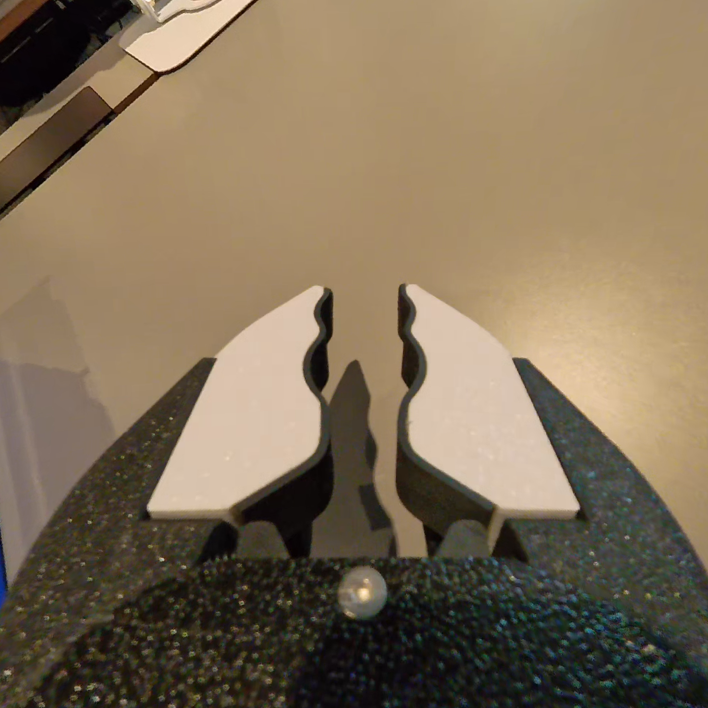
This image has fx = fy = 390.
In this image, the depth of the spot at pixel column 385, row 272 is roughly 189 millimeters.
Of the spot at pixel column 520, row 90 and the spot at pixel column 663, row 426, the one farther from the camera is the spot at pixel column 520, row 90.
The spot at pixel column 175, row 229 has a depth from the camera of 264 millimeters.
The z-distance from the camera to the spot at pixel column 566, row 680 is 45 millimeters.
